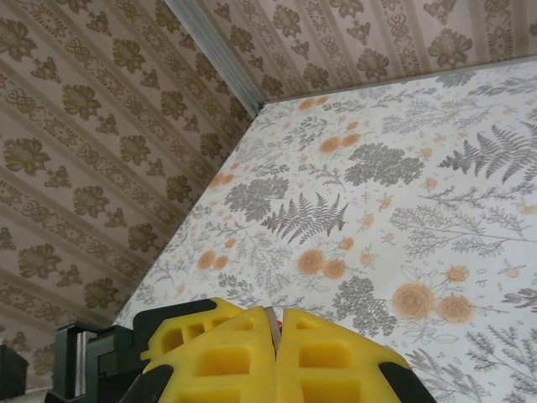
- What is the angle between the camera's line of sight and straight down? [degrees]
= 53
